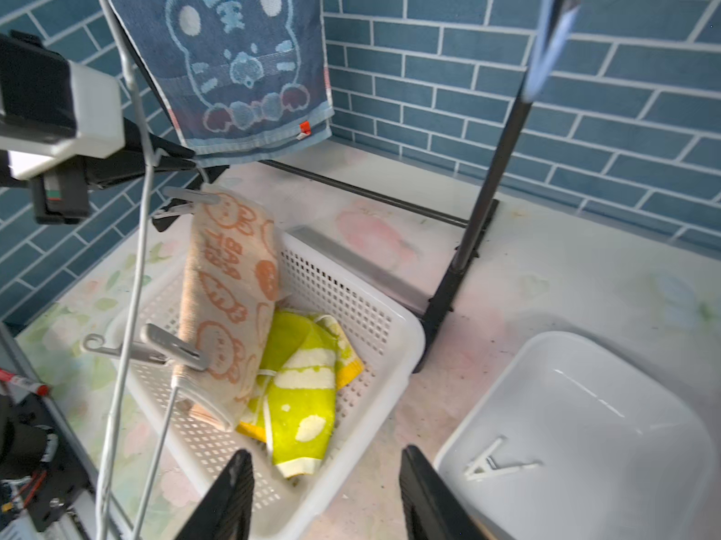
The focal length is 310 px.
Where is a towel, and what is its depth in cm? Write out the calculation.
Location: (233, 58)
Endpoints: (152, 84), (325, 64)
Span in the image = sqrt((325 - 152)^2 + (84 - 64)^2) = 174 px
True span: about 24.1 cm
Distance from the camera = focal length * true span / span in the image = 310 * 24.1 / 174 = 42.9 cm
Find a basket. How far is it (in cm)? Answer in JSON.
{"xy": [385, 333], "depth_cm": 38.7}
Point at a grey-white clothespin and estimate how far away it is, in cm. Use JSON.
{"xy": [483, 469], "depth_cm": 34.2}
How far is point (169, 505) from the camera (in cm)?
38.7
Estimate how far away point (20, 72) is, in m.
0.134
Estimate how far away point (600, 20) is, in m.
0.366
